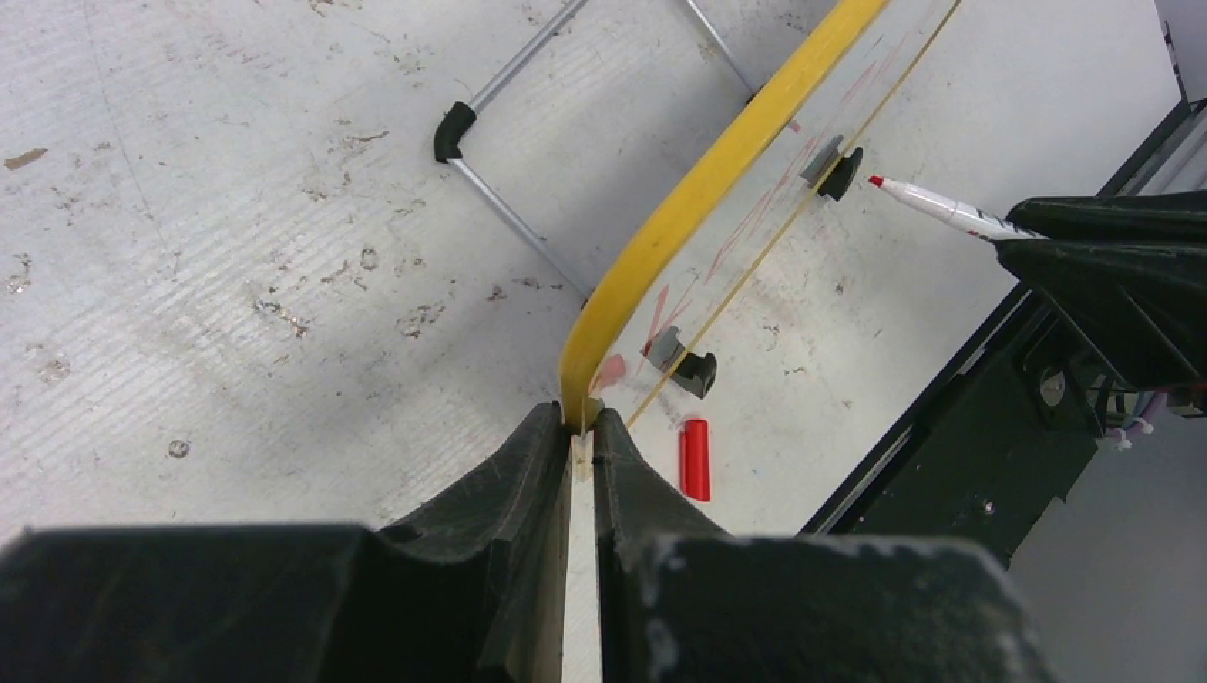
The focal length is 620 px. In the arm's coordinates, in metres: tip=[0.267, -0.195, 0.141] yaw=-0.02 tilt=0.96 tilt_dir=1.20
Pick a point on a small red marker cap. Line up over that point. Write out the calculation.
Small red marker cap: at (693, 437)
Spot straight below the gripper: (456, 385)
Gap right in the picture ≈ 0.120 m
Gap up in the picture ≈ -0.030 m
Picture right, in the arm's axes = (cos(yaw), sin(yaw)) = (cos(-0.02), sin(-0.02)) = (1.000, -0.020)
Picture up, in the arm's axes = (-sin(yaw), cos(yaw)) = (0.020, 1.000)
Move = gap right × picture right + gap up × picture up = 0.120 × (1.000, -0.020) + (-0.030) × (0.020, 1.000) = (0.119, -0.032) m
Goal = tip + move = (0.267, -0.195) + (0.119, -0.032) = (0.386, -0.227) m
Distance to move = √(0.119² + (-0.032)²) = 0.123 m
Lined up to begin with (within 0.02 m)? 0.123 ≥ 0.02, so no
